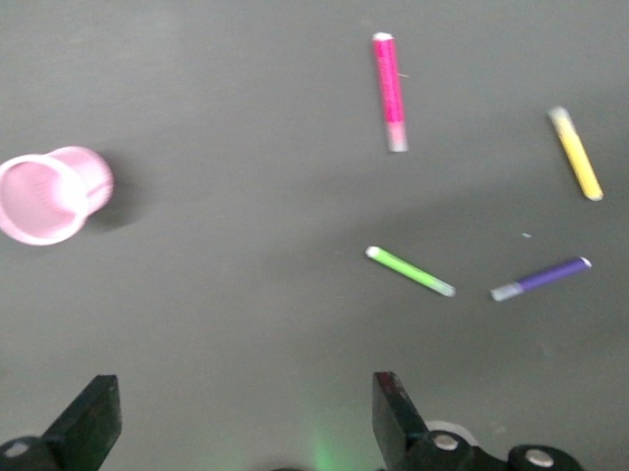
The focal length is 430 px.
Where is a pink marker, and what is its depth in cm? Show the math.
Location: (384, 44)
Edge pixels: (382, 32), (399, 150)
Span in pixels = √((399 - 382)² + (150 - 32)²) = 119 px
True span ≈ 13.5 cm
Distance = focal length · true span / span in pixels = 430 · 13.5 / 119 = 48.8 cm
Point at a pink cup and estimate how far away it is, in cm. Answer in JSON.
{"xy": [41, 196], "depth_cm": 50.8}
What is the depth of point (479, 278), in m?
0.591
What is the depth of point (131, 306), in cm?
57.2
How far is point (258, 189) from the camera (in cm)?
53.3
